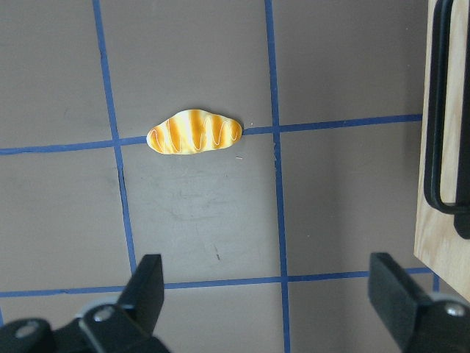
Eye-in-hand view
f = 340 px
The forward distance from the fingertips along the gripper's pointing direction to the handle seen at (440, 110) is 123 mm.
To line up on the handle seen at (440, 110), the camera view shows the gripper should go up.
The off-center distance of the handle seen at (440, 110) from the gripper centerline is 139 mm to the right.
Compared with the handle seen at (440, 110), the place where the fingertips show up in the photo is lower.
